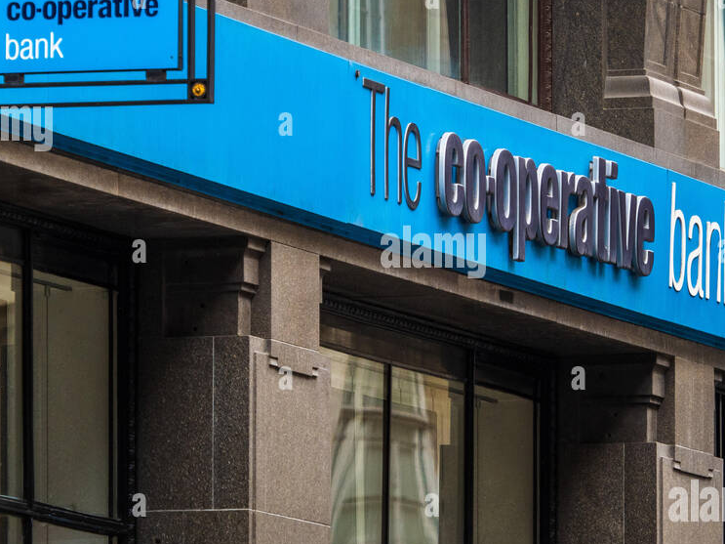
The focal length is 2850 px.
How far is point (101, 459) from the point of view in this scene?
1905cm

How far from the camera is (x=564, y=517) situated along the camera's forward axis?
75.5 ft

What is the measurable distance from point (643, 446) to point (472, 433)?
143 cm

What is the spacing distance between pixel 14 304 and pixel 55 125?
169 centimetres

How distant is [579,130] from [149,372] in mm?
5003

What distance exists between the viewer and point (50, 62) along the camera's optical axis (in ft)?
51.4

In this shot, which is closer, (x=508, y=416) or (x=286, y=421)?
(x=286, y=421)

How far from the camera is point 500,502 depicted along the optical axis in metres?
22.8

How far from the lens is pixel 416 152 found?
2051cm

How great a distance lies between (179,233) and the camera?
18.9 metres

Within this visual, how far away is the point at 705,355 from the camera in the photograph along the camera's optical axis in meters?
23.5

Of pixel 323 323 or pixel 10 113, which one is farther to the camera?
pixel 323 323

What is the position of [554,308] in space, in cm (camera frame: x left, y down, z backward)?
(-149, 28, -2198)

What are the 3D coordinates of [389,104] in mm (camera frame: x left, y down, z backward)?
(-195, -1189, -20294)

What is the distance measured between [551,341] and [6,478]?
19.1ft

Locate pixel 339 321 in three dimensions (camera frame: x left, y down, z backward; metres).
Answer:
(0.17, 0.37, -20.98)

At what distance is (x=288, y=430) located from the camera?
18994 mm

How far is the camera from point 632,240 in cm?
2258

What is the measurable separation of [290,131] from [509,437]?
15.6 ft

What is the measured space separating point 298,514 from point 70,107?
3473 mm

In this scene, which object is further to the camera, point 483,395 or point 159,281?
point 483,395
